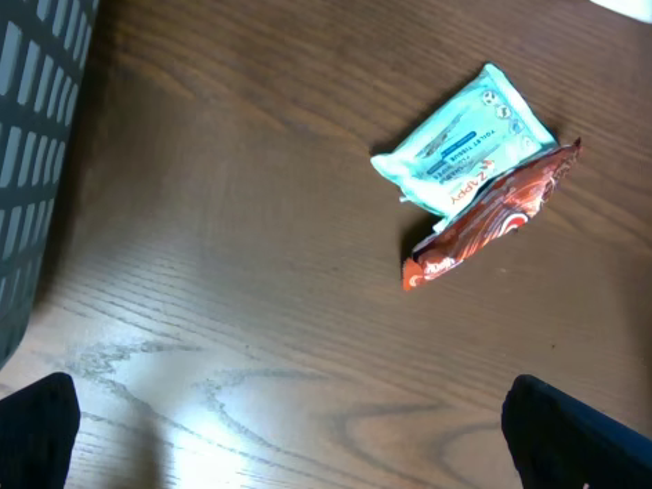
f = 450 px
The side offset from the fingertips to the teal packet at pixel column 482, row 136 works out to 5.8 in to the right.
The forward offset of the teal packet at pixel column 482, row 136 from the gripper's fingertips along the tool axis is 10.6 in.
